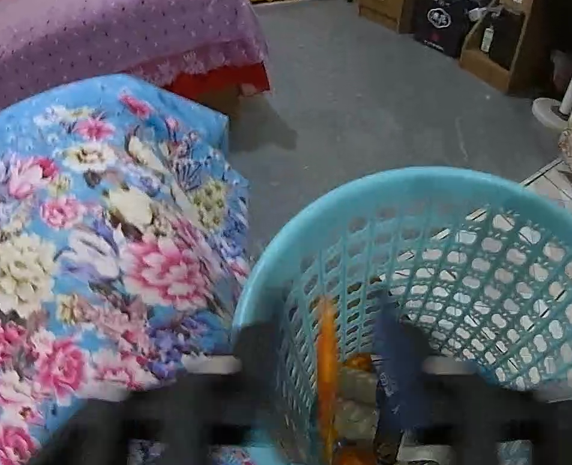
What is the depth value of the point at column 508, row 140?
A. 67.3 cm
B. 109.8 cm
B
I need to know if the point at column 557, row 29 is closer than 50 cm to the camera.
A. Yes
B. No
B
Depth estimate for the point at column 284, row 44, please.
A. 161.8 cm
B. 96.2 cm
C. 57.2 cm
A
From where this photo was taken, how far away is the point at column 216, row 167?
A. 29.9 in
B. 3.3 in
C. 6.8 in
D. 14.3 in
D
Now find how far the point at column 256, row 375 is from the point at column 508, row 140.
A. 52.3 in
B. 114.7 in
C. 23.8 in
A
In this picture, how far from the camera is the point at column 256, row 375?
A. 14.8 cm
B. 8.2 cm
B
